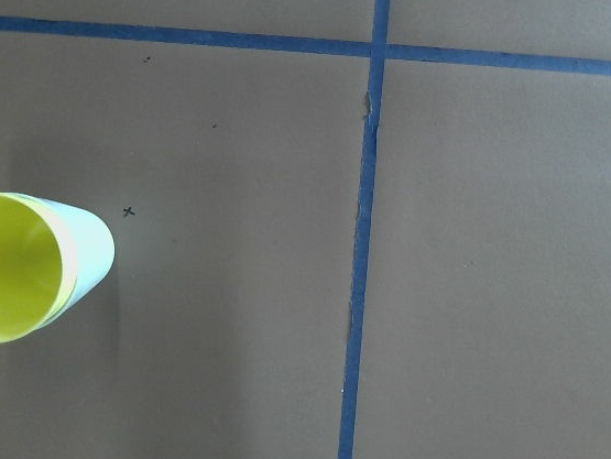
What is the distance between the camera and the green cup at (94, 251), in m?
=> Roughly 0.312 m.
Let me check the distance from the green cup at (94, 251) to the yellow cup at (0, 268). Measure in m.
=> Roughly 0.065 m.
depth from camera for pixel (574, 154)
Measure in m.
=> Roughly 0.358 m.
